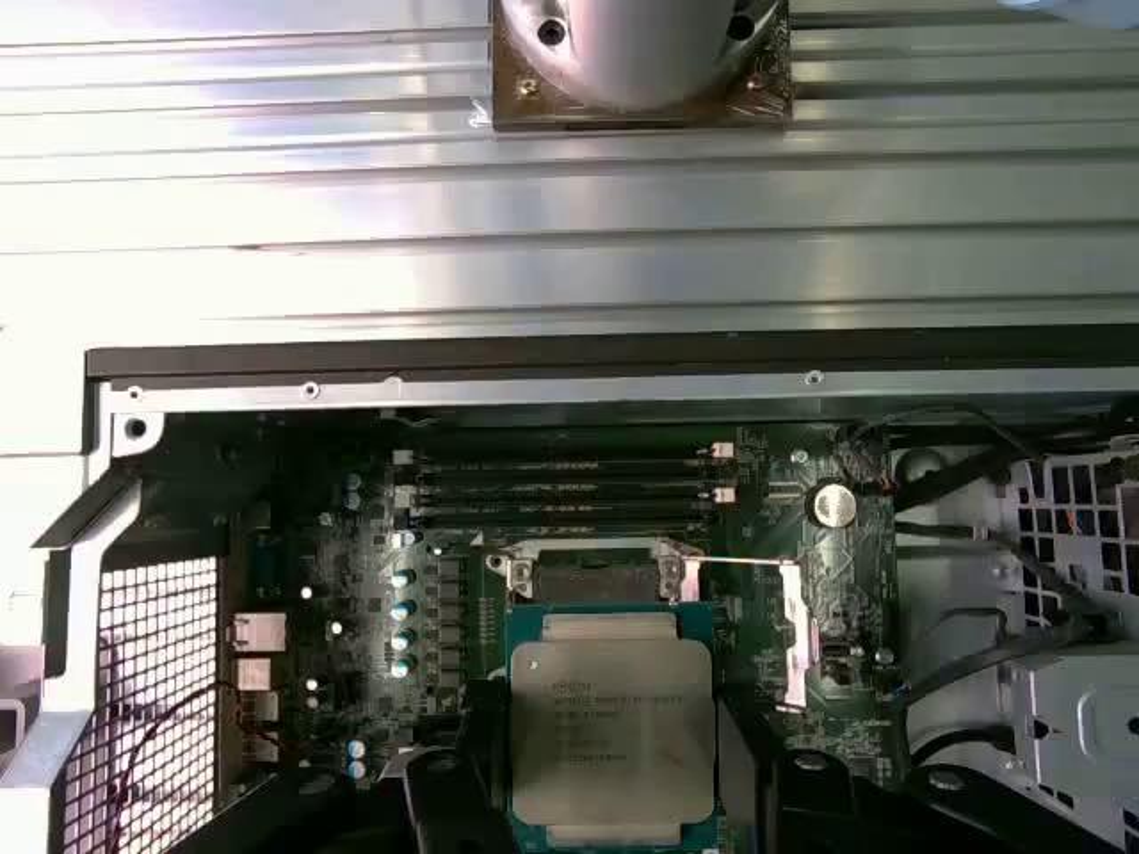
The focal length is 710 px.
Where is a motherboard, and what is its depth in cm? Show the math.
Pixel: (689, 559)
Opposite edges: (287, 637), (897, 637)
Size in pixels = 897 - 287 = 610 px
Actual size: about 28.5 cm
Distance = focal length * actual size / size in pixels = 710 * 28.5 / 610 = 33.2 cm
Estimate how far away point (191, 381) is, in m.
0.194
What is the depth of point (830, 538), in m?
0.334
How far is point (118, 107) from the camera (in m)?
0.379
